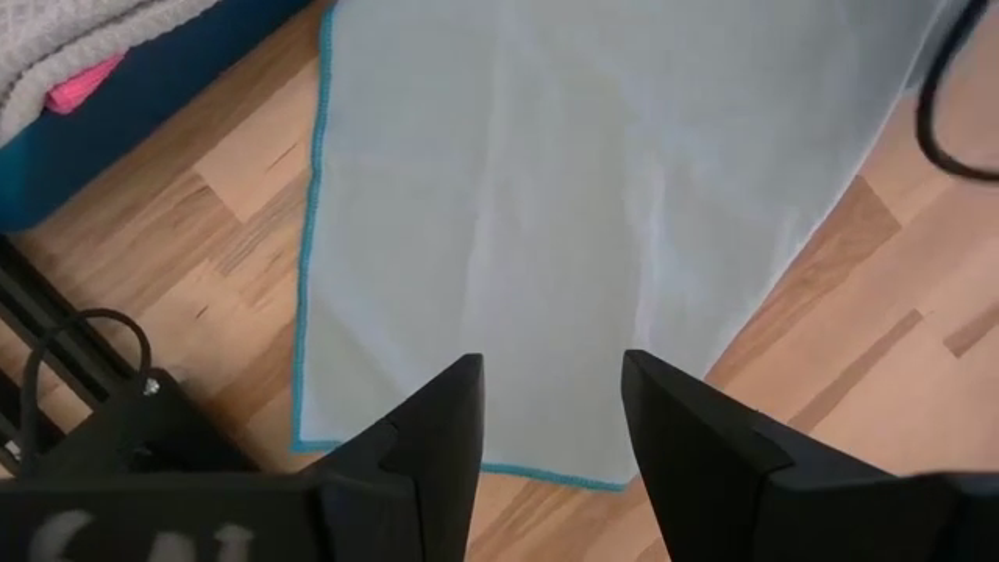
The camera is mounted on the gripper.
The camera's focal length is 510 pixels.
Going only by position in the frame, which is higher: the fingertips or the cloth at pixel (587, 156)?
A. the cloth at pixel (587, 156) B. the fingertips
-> A
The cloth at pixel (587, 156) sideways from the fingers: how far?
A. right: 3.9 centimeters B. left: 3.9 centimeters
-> A
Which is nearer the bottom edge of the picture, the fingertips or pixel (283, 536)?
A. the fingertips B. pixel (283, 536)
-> B
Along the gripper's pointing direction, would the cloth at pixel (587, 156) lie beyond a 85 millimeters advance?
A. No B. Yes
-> B
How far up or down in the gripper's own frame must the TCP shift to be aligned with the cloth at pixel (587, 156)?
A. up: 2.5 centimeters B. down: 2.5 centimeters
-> A
